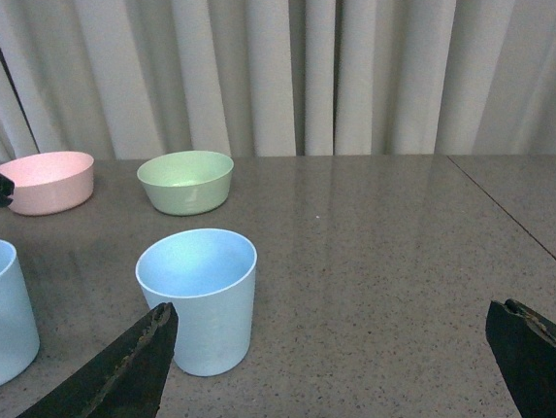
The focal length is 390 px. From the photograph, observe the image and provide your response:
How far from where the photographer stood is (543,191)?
0.514 meters

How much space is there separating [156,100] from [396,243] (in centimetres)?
44.9

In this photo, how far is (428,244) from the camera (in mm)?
407

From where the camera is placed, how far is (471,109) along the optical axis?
62.0 cm

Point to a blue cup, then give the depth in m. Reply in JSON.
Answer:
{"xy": [198, 296], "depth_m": 0.217}

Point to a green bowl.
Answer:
(185, 180)

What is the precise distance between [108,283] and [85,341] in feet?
0.237

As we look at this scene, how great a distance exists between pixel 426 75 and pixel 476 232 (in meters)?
0.277

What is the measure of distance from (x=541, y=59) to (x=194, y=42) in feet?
1.797

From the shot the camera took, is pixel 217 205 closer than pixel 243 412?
No

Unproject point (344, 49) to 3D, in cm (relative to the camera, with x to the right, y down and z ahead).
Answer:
(9.9, -23.5, 57.3)

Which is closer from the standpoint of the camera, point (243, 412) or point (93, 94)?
point (243, 412)

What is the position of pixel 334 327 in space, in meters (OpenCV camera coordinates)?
(0.045, 0.095, 0.306)

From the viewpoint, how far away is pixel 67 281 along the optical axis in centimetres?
36.9

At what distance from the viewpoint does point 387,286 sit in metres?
0.348

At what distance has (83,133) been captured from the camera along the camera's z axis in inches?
26.74

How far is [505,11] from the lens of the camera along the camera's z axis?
0.545 metres

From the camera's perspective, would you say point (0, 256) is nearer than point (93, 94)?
Yes

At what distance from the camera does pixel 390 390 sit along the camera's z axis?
0.828 feet
